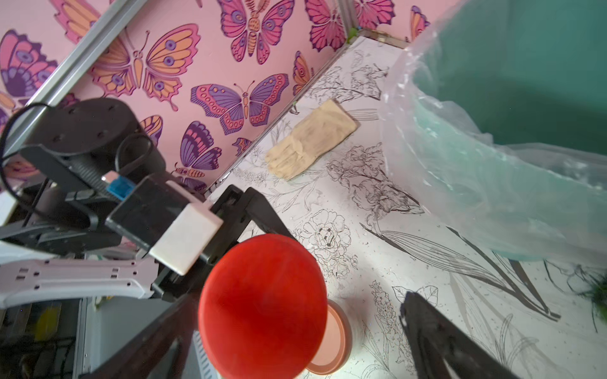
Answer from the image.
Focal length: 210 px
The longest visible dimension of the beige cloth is two hundred forty-two millimetres.
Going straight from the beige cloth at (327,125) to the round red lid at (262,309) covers five hundred six millimetres.
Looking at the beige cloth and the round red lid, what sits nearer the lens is the round red lid.
